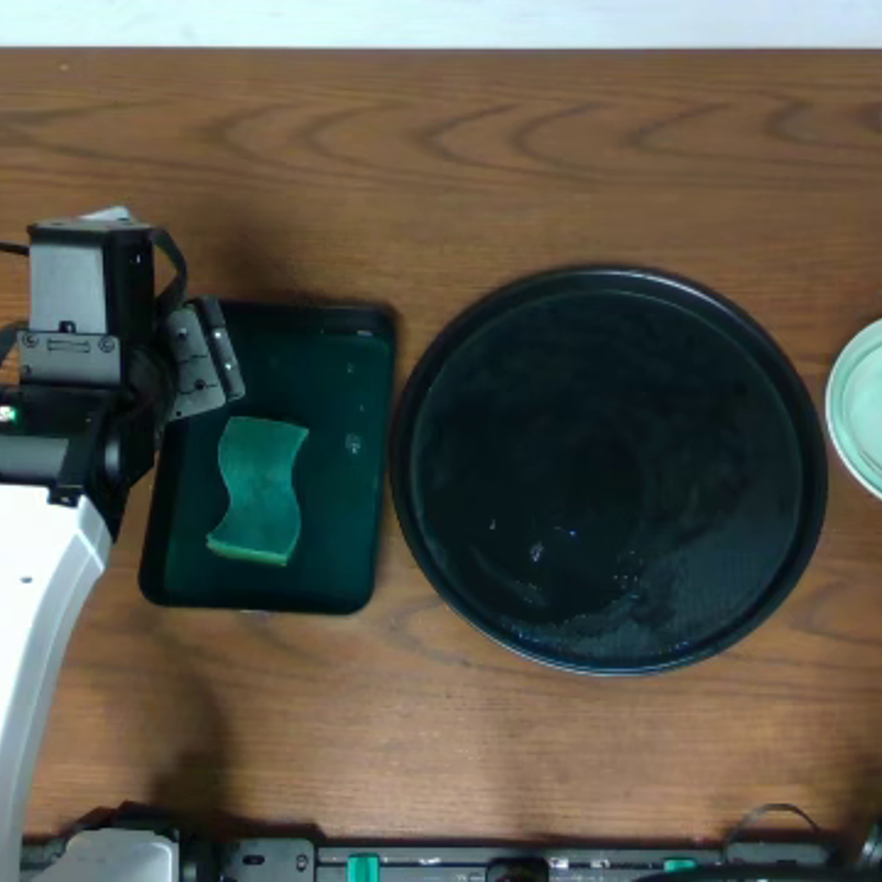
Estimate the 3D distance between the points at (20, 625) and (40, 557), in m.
0.030
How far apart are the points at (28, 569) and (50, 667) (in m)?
0.045
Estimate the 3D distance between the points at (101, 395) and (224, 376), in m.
0.189
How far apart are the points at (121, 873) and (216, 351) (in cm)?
30.7
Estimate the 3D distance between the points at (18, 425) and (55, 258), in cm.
8.7
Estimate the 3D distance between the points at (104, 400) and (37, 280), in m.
0.077
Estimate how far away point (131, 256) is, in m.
0.560
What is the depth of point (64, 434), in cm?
49.7
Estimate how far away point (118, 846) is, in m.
0.666
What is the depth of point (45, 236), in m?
0.534
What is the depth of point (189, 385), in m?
0.680
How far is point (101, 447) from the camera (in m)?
0.504
